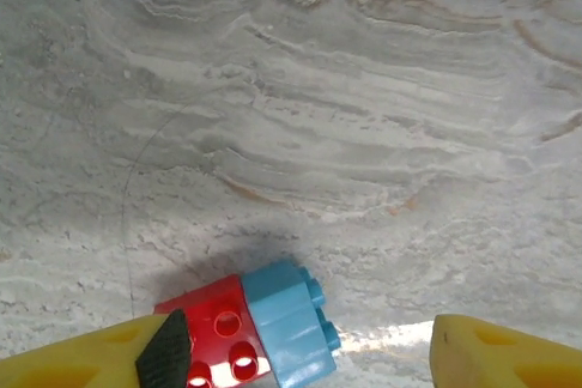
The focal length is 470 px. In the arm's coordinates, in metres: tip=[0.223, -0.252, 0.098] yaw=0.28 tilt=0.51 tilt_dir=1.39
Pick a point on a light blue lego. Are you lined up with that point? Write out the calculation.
Light blue lego: pixel (291, 325)
Going straight down, the gripper lands at: (253, 261)
Offset right in the image ≈ 0.008 m
Offset up in the image ≈ -0.015 m
Image right, in the arm's axes = (cos(yaw), sin(yaw)) = (cos(0.28), sin(0.28)) = (0.961, 0.276)
Image up, in the arm's axes = (-sin(yaw), cos(yaw)) = (-0.276, 0.961)
Move = offset right * image right + offset up * image up = 0.008 * (0.961, 0.276) + (-0.015) * (-0.276, 0.961) = (0.012, -0.012) m
Goal = tip + move = (0.223, -0.252) + (0.012, -0.012) = (0.235, -0.264) m
Distance to move = sqrt(0.012^2 + (-0.012)^2) = 0.017 m
Lined up (within 0.02 m)? 0.017 < 0.02, so yes
